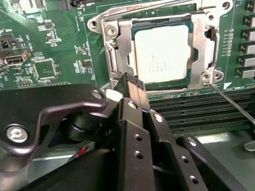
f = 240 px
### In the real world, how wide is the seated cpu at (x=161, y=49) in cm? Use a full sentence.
The seated cpu at (x=161, y=49) is roughly 4.2 cm across.

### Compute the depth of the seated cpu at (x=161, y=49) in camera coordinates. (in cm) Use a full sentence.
The estimated depth of the seated cpu at (x=161, y=49) from the camera is 17.4 cm.

